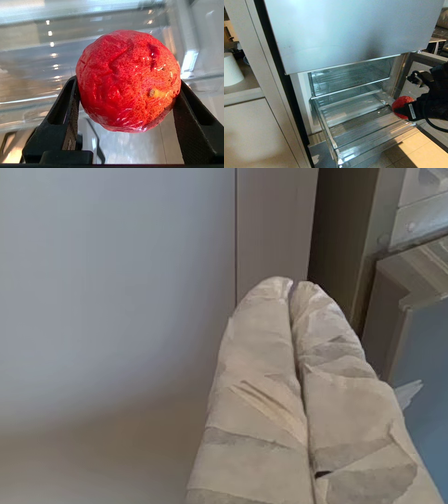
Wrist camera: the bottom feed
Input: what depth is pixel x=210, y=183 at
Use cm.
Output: Roughly 39.4cm.
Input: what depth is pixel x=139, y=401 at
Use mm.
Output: 506mm, roughly.
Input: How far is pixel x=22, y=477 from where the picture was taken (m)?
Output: The camera is 0.499m from pixel x=22, y=477.
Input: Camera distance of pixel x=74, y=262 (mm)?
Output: It's about 385mm away.
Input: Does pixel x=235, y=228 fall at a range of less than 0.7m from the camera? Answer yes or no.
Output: yes
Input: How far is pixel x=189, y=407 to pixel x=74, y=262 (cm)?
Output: I'd say 20.5cm.
